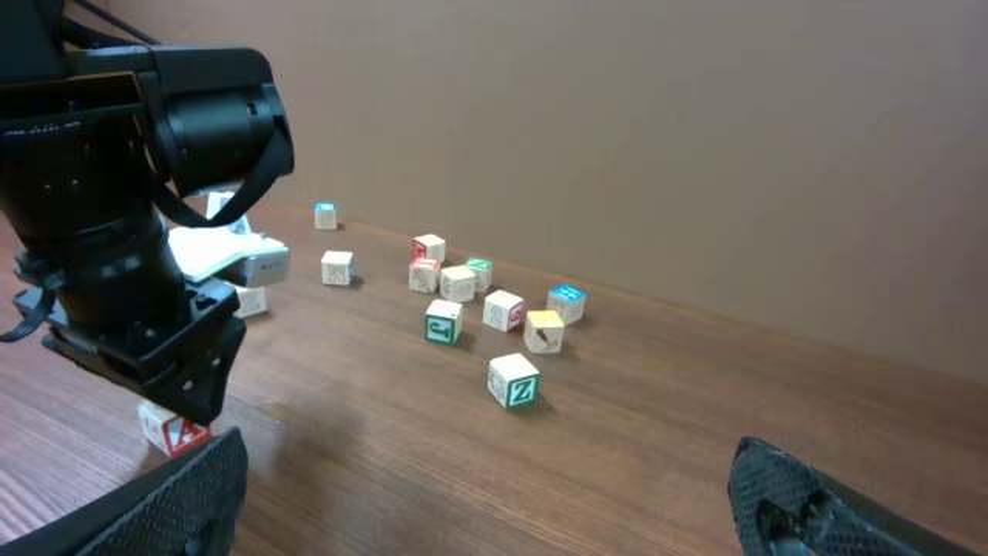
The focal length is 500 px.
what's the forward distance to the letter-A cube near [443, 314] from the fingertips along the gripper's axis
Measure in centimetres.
34 centimetres

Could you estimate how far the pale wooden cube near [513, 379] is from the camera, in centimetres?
39 centimetres

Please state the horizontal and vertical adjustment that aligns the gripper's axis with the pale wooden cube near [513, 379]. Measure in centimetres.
2 centimetres to the right and 16 centimetres down

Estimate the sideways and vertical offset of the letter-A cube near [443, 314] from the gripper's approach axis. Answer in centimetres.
5 centimetres to the left and 16 centimetres down

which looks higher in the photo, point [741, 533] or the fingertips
the fingertips

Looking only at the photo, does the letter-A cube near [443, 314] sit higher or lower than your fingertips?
higher

